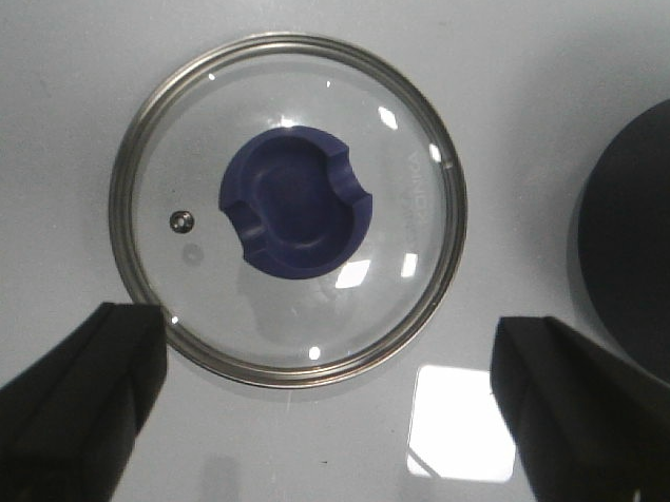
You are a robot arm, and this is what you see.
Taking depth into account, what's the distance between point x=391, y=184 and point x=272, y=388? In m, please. 0.119 meters or so.
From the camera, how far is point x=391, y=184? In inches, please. Point x=391, y=184 sits about 10.6 inches away.
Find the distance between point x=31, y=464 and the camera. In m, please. Point x=31, y=464 sits about 0.068 meters away.
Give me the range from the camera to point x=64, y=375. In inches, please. Estimated at 3.3 inches.
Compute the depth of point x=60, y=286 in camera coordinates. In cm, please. Around 25.1 centimeters.
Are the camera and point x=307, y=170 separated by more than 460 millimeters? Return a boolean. False
